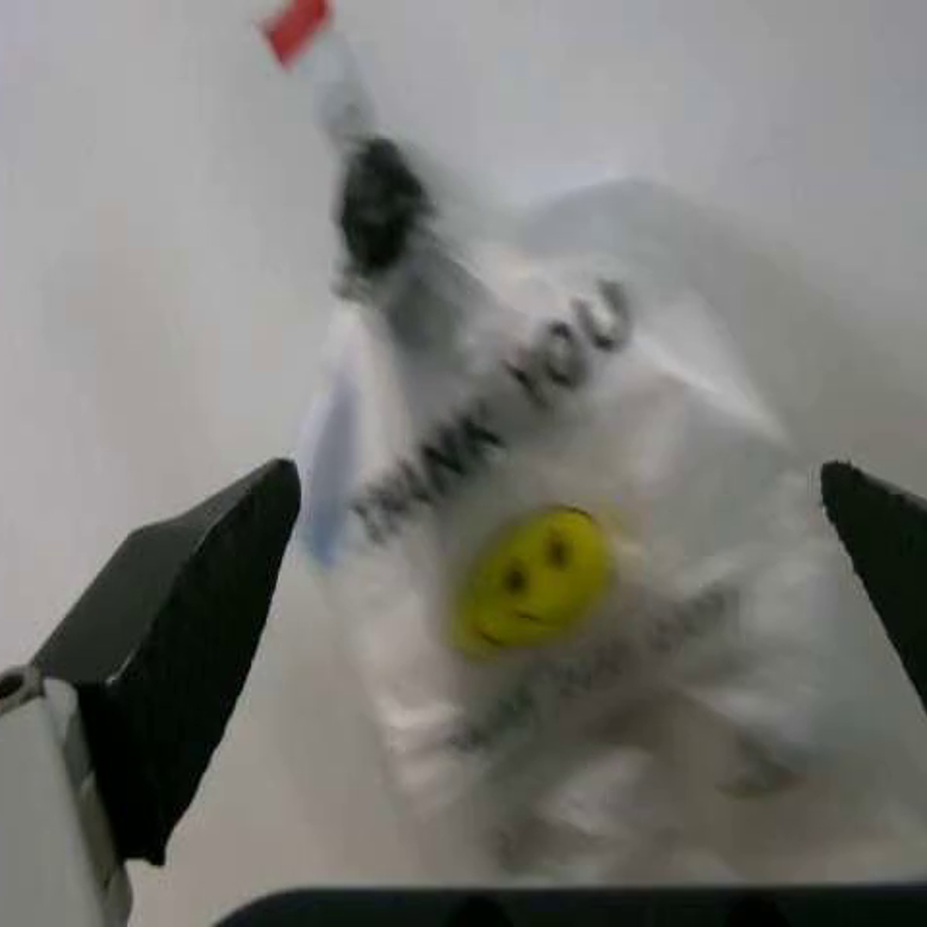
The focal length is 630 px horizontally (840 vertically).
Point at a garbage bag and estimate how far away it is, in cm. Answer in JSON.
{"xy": [555, 580], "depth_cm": 40.7}
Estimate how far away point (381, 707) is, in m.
0.485
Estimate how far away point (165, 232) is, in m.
0.495
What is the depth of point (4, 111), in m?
0.506
